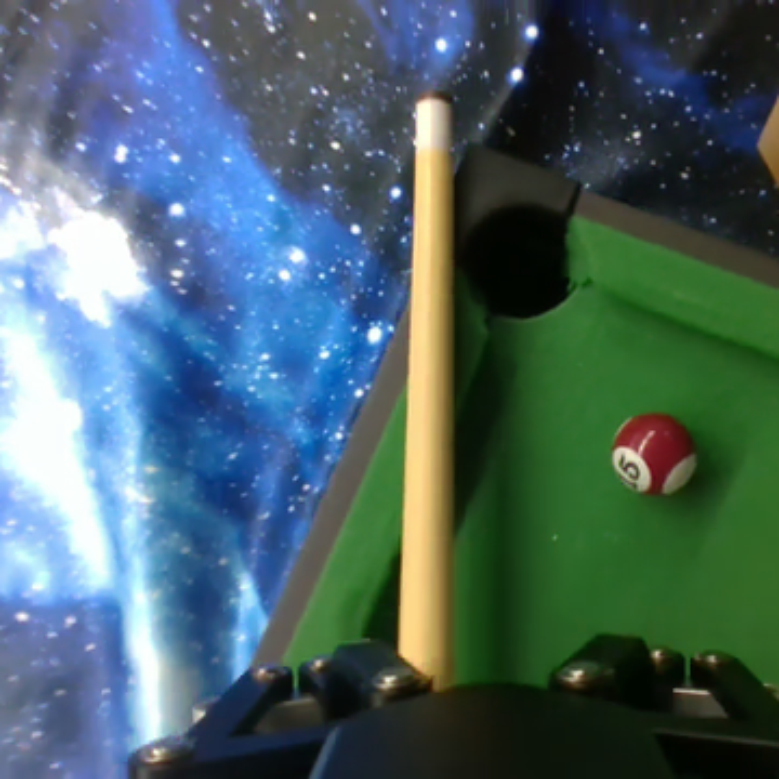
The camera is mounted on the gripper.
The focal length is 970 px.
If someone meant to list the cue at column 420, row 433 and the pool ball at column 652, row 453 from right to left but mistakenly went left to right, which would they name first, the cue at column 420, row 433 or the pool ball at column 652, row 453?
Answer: the cue
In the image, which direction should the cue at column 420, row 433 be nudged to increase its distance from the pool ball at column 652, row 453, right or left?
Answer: left
